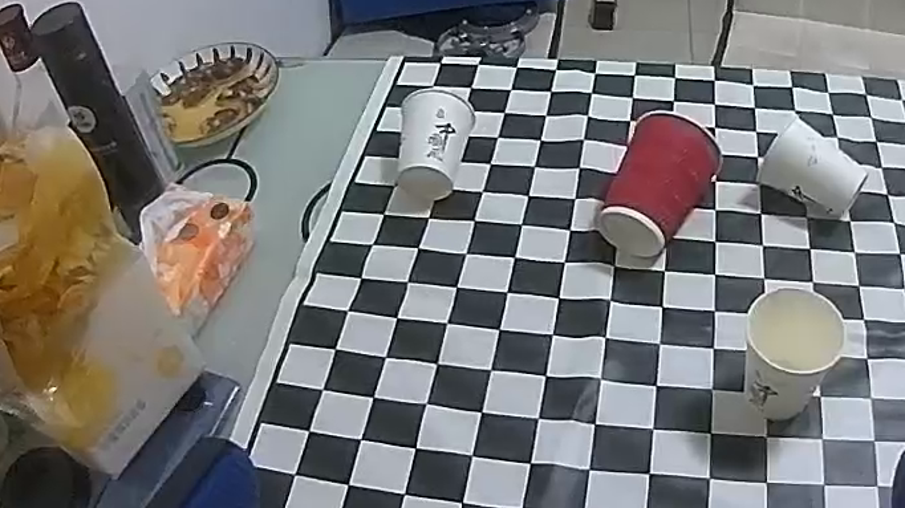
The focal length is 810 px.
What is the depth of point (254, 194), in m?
0.783
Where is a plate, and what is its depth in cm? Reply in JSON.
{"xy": [215, 93], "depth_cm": 87.3}
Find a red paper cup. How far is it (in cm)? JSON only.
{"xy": [660, 173], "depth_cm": 69.5}
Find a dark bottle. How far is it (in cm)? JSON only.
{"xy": [96, 106], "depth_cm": 61.2}
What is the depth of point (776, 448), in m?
0.585
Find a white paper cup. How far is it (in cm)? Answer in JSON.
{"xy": [812, 169], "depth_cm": 71.8}
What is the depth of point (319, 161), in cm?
81.5
